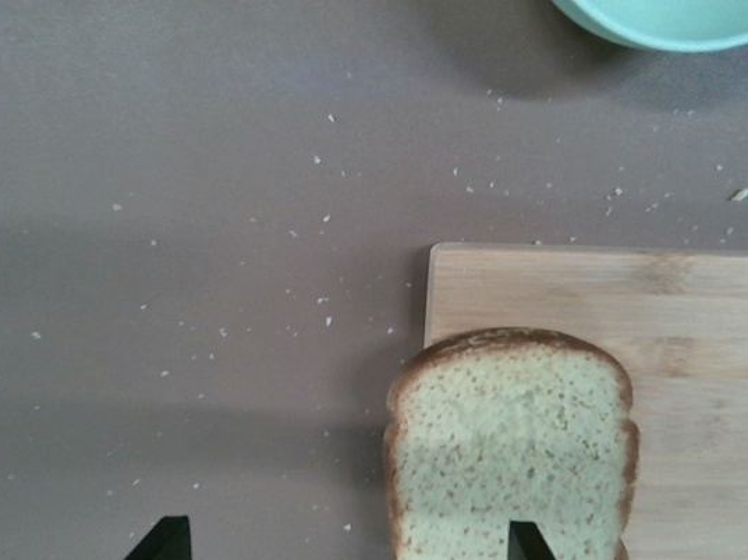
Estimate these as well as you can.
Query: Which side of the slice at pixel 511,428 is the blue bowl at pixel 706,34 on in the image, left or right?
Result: right
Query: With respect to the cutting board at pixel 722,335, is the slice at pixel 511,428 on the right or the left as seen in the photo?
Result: left
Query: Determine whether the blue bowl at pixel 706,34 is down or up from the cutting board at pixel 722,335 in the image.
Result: up
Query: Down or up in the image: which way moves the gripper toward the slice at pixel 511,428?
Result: up
